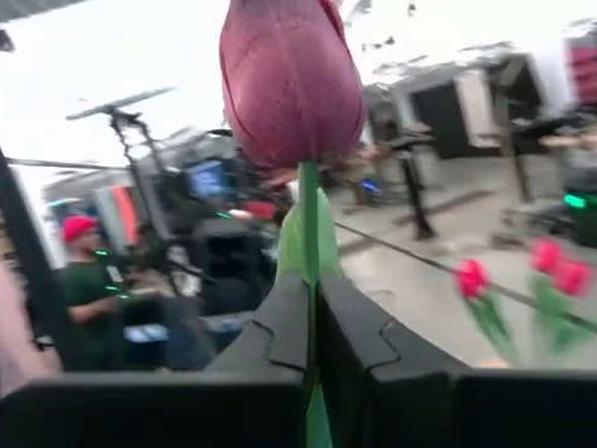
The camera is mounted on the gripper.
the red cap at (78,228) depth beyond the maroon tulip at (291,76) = 2.09 meters.
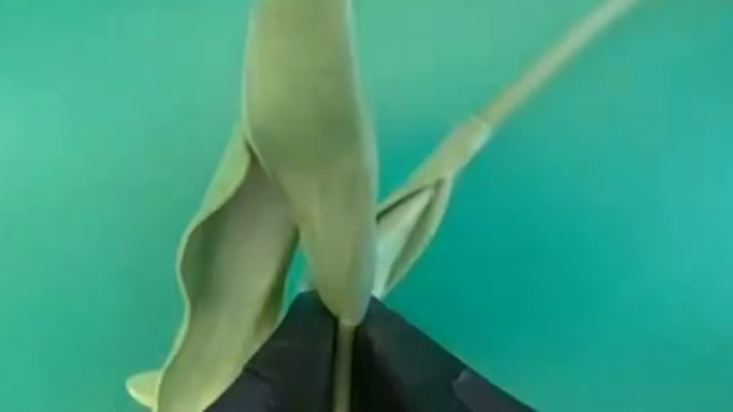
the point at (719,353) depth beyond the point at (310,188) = 0.04 meters.
